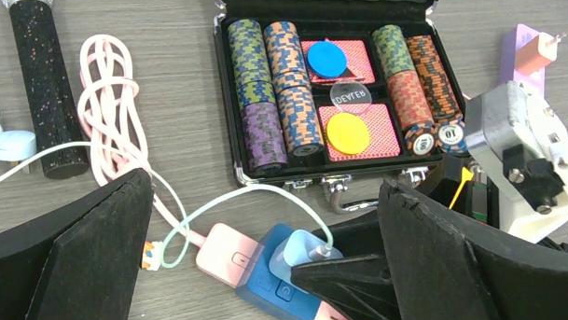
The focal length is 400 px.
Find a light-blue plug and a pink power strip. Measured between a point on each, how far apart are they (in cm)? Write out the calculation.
Light-blue plug: at (299, 250), depth ≈ 27.6 cm
Pink power strip: at (226, 252), depth ≈ 36.5 cm
Gap in the image plane ≈ 6.7 cm
Depth gap = 36.5 - 27.6 = 8.9 cm
Straight-line distance = sqrt(gap in the image plane^2 + depth gap^2) = sqrt(6.7^2 + 8.9^2) = 11.1 cm
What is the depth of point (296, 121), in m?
0.42
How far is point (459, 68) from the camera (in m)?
0.57
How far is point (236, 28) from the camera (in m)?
0.45
